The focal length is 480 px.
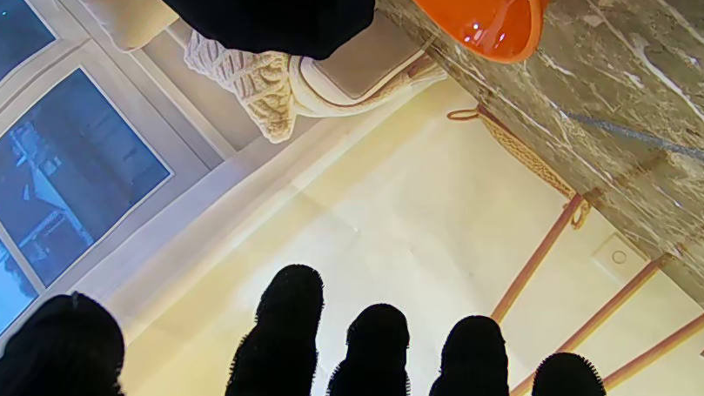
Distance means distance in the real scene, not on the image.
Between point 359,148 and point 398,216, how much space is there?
90 mm

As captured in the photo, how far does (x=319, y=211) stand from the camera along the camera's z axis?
1.715ft

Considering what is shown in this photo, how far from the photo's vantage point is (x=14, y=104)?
611 mm

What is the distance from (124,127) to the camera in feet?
1.912

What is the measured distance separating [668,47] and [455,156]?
0.290 metres

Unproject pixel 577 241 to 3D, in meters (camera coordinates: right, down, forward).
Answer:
(0.223, 0.045, 0.492)

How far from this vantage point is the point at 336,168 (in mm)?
538

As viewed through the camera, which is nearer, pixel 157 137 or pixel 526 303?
pixel 526 303

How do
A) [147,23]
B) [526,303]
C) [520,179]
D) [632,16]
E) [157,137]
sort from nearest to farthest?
[632,16]
[526,303]
[520,179]
[157,137]
[147,23]

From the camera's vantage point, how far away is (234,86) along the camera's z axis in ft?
1.901

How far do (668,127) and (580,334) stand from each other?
0.781ft

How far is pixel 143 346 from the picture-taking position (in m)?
0.489

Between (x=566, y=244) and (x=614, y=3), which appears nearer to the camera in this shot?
(x=614, y=3)

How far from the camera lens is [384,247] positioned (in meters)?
0.505

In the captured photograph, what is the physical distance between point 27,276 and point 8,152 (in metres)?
0.172

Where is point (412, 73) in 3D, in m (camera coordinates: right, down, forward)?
(0.067, -0.141, 0.572)

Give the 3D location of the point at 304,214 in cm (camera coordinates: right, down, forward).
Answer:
(-5.4, 1.9, 52.3)

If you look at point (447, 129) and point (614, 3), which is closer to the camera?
point (614, 3)

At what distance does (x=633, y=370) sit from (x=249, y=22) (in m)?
0.446

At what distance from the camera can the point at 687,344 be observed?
45.3 cm

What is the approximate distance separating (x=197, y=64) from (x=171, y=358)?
0.359 metres

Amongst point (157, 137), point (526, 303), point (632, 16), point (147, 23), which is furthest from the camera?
point (147, 23)

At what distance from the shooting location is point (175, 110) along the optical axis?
1.919 feet
